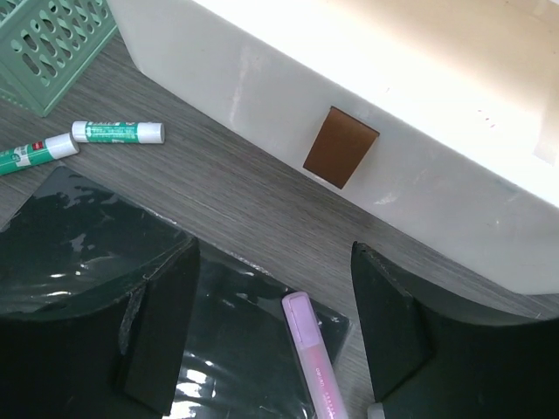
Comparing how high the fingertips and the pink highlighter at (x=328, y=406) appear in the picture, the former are higher.
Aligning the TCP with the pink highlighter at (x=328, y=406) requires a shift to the right.
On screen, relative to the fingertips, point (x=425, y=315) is lower.
